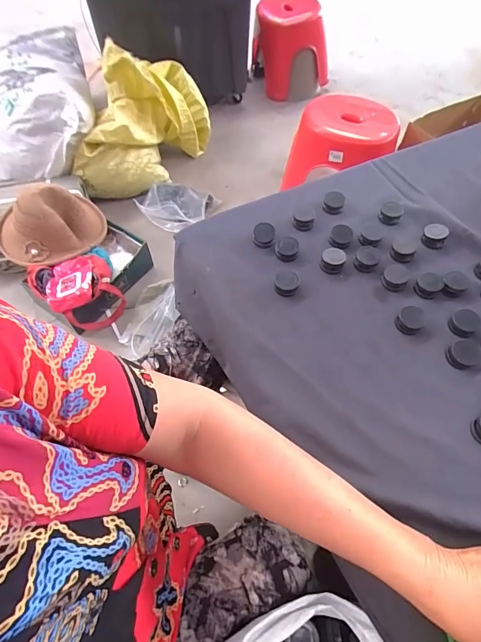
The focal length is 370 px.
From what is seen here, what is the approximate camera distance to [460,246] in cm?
55.0

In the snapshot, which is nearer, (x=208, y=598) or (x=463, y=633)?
(x=463, y=633)

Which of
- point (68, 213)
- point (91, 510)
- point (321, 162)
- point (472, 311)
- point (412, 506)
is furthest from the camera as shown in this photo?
point (321, 162)

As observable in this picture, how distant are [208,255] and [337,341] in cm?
21.4

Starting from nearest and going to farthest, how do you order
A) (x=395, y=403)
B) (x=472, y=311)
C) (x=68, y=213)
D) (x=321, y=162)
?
(x=395, y=403) < (x=472, y=311) < (x=68, y=213) < (x=321, y=162)

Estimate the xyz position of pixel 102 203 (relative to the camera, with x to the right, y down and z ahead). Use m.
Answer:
(-0.457, -0.388, 1.235)

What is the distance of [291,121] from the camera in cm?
152.6

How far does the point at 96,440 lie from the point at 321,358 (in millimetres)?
274

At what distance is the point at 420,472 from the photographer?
1.260ft

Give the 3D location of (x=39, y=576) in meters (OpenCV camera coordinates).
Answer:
(-0.110, 0.140, 0.205)

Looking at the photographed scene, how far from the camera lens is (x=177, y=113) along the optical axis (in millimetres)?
1231

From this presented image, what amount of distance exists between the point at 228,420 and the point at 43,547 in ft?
0.490

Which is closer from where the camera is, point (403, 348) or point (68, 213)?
point (403, 348)

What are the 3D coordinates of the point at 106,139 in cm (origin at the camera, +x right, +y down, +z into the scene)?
(-41.1, -55.7, 114.2)

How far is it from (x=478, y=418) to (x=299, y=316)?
0.233 metres

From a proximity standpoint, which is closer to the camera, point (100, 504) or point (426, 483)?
point (100, 504)

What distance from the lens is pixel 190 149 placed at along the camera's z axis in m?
1.365

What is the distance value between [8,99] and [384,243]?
1.147 m

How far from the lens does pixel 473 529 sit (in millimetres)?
351

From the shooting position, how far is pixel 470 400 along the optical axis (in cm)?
43.4

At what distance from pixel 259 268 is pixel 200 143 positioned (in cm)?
104.9

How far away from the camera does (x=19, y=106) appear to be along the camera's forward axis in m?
1.066

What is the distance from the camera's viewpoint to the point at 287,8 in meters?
1.570
